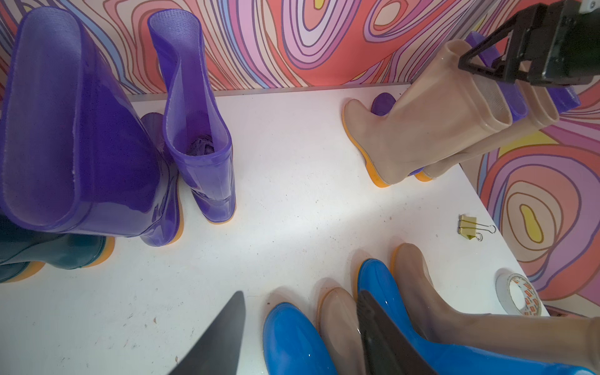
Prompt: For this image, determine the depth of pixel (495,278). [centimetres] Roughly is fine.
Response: approx. 51 centimeters

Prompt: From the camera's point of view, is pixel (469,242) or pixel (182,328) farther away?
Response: pixel (469,242)

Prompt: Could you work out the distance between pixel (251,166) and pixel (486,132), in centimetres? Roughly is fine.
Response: approx. 41 centimeters

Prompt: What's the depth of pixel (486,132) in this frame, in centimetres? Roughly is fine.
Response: approx. 30 centimeters

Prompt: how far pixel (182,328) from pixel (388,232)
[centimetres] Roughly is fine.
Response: approx. 43 centimeters

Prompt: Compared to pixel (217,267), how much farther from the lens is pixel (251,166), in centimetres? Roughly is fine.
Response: approx. 9 centimeters

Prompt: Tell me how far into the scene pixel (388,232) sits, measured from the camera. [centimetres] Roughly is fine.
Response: approx. 48 centimeters

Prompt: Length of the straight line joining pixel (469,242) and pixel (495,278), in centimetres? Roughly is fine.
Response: approx. 9 centimeters

